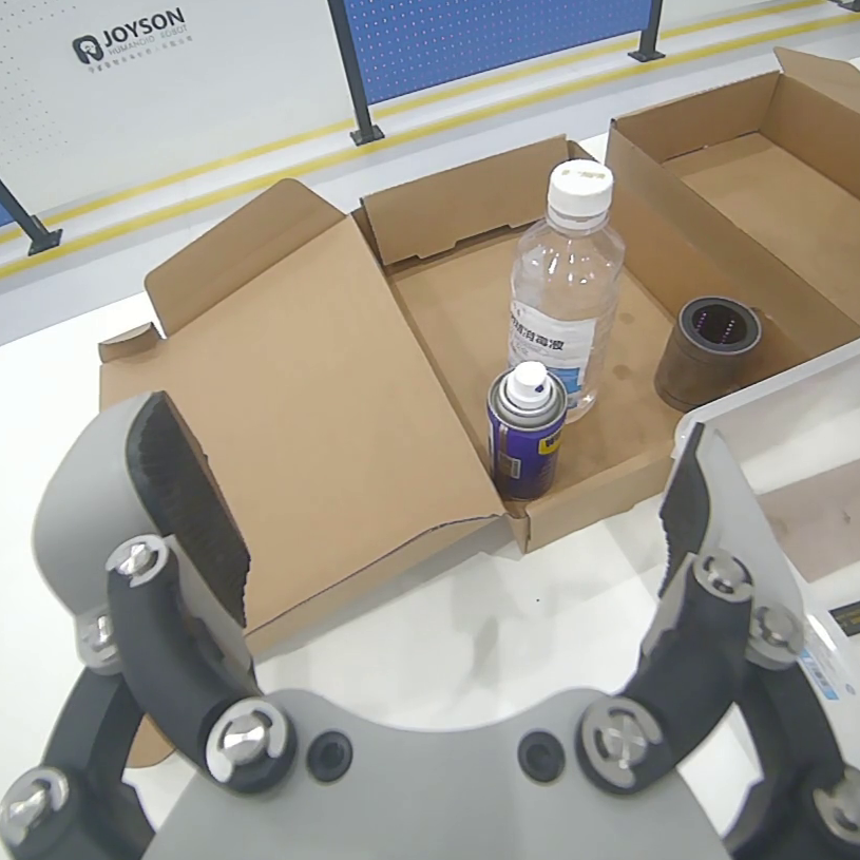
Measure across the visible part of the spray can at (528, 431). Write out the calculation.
True size ≈ 3.9 cm
Edge pixels: (490, 431), (560, 431)
Apparent size = 560 − 490 = 70 px
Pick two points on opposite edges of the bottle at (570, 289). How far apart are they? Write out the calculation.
True size ≈ 5.9 cm
Edge pixels: (511, 281), (618, 296)
Apparent size = √((618 − 511)² + (296 − 281)²) = 108 px
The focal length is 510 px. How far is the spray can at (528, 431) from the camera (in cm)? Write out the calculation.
Distance from the camera = focal length × true size / apparent size = 510 × 3.9 / 70 = 28.4 cm
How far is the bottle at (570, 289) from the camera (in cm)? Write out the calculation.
Distance from the camera = focal length × true size / apparent size = 510 × 5.9 / 108 = 27.9 cm
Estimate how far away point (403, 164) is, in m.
2.079
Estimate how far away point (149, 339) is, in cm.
45.6
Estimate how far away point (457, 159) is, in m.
2.044
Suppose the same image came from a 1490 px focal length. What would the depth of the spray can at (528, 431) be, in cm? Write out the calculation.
Distance from the camera = focal length × true size / apparent size = 1490 × 3.9 / 70 = 83.0 cm
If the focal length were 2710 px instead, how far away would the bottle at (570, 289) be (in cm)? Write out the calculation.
Distance from the camera = focal length × true size / apparent size = 2710 × 5.9 / 108 = 148.0 cm
